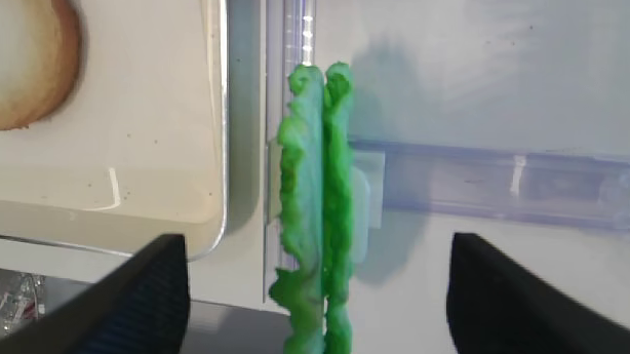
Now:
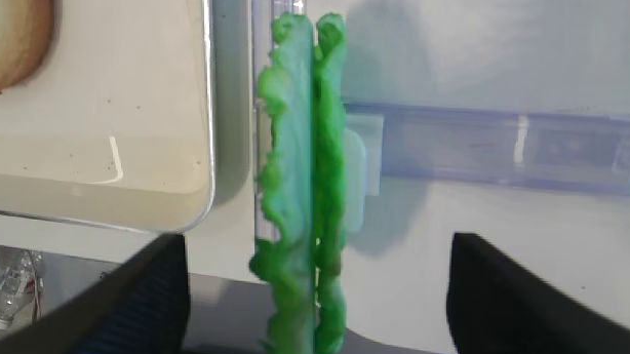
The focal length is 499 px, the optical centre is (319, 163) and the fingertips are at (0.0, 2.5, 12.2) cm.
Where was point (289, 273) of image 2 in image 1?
[304, 299]
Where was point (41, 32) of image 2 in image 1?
[67, 72]
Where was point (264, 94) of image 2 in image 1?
[283, 142]
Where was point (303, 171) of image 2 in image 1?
[316, 209]
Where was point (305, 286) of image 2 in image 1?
[317, 312]
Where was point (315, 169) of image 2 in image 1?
[325, 206]
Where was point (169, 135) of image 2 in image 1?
[183, 168]
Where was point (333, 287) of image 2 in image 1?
[341, 314]
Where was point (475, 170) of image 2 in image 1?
[472, 205]
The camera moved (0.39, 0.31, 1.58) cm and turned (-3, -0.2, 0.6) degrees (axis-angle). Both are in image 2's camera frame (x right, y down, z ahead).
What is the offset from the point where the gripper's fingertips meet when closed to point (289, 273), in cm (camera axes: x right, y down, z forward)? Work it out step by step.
Match in image 1: (304, 299)
Lens distortion: small
With the camera's turn undone = (304, 299) rotated by (3, 0.2, -0.6) degrees = (307, 271)
Shift in x = 307 − 289 = 18 px
Pixels from centre = 307 − 319 = -12 px
Depth = (focal length × move right − pixels from centre × move ahead) / shift = (499 × 0.39 − (-12) × 1.58) / 18 = (194.61 − (-18.96)) / 18 = 213.57 / 18 = 11.9 cm
Right of the camera = (x − centre x) × depth / focal length = (289 − 319) × 11.9 / 499 = -0.7 cm
Down from the camera = (y − centre y) × depth / focal length = (273 − 163) × 11.9 / 499 = 2.6 cm
From the fingertips = (right, down, depth) − fingertips = (-0.7, 2.6, 11.9) − (0.0, 2.5, 12.2) = (-0.7, 0.1, -0.3) cm
Is that point where the fingertips would close? yes
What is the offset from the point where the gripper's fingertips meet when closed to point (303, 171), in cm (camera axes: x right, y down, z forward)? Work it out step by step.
Match in image 1: (316, 209)
Lens distortion: small
With the camera's turn undone = (316, 209) rotated by (3, 0.2, -0.6) degrees = (318, 183)
Shift in x = 318 − 303 = 15 px
Pixels from centre = 318 − 319 = -1 px
Depth = (focal length × move right − pixels from centre × move ahead) / shift = (499 × 0.39 − (-1) × 1.58) / 15 = (194.61 − (-1.58)) / 15 = 196.19 / 15 = 13.1 cm
Right of the camera = (x − centre x) × depth / focal length = (303 − 319) × 13.1 / 499 = -0.4 cm
Down from the camera = (y − centre y) × depth / focal length = (171 − 163) × 13.1 / 499 = 0.2 cm
From the fingertips = (right, down, depth) − fingertips = (-0.4, 0.2, 13.1) − (0.0, 2.5, 12.2) = (-0.4, -2.3, 0.9) cm
Is that point where the fingertips would close? no
